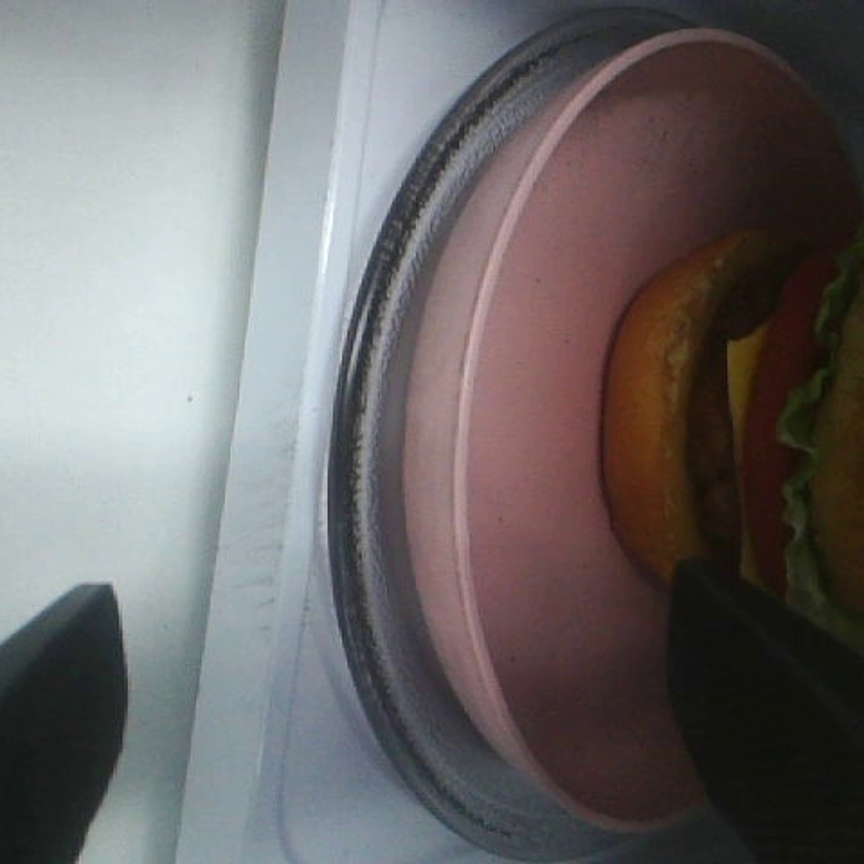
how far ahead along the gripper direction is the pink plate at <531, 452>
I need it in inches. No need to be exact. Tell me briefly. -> The pink plate at <531, 452> is 4 in ahead.
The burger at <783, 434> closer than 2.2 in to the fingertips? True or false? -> false
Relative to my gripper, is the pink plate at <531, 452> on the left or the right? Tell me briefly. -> For the pink plate at <531, 452>, it's right.
